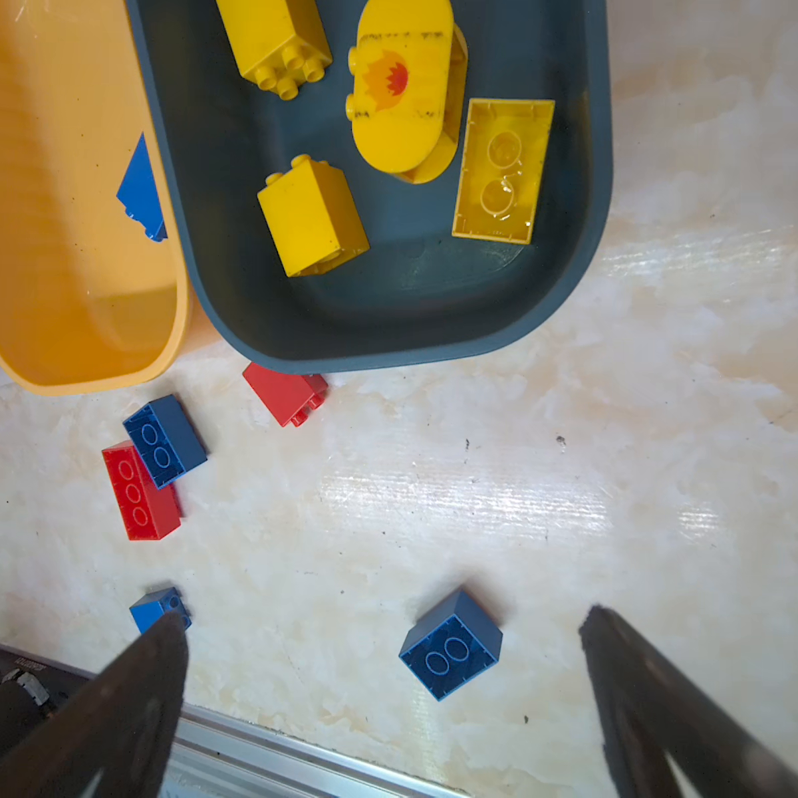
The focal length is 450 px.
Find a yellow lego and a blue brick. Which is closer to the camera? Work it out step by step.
Yellow lego: pixel (306, 197), depth ≈ 19.9 cm
Blue brick: pixel (452, 644), depth ≈ 24.1 cm
Compare the depths: 19.9 < 24.1
Answer: yellow lego
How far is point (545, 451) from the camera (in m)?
0.219
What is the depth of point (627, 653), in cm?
8.0
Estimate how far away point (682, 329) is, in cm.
18.7
